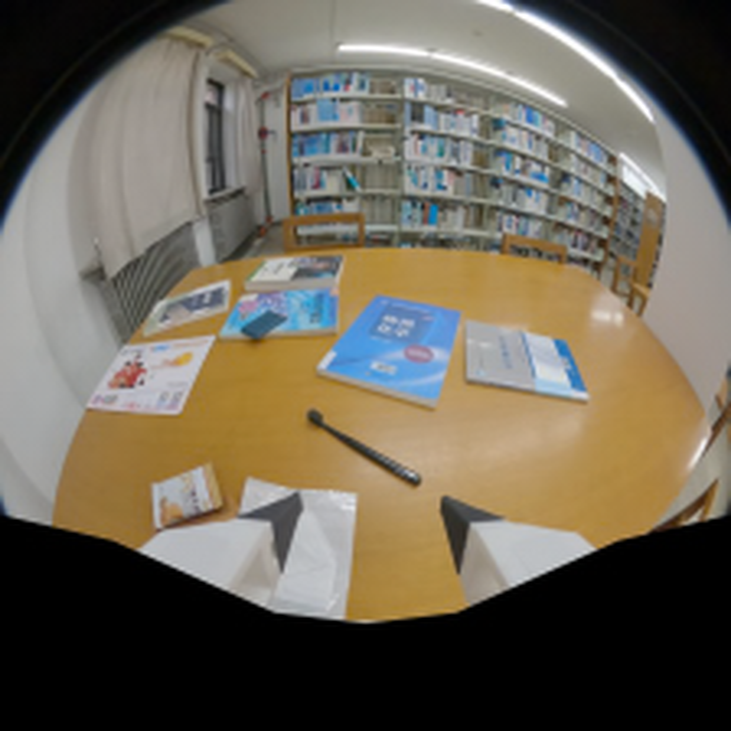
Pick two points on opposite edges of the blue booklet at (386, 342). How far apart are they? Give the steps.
Actual size ≈ 19.5 cm
Edge pixels: (348, 332), (448, 360)
Apparent size = √((448 - 348)² + (360 - 332)²) = 104 px
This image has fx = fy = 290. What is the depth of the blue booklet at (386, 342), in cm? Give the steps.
Distance from the camera = focal length · actual size / apparent size = 290 · 19.5 / 104 = 54.4 cm
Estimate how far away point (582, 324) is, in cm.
62.4
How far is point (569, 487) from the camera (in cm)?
29.8
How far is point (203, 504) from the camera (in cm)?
27.8
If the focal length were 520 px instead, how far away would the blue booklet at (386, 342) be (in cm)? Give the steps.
Distance from the camera = focal length · actual size / apparent size = 520 · 19.5 / 104 = 97.5 cm
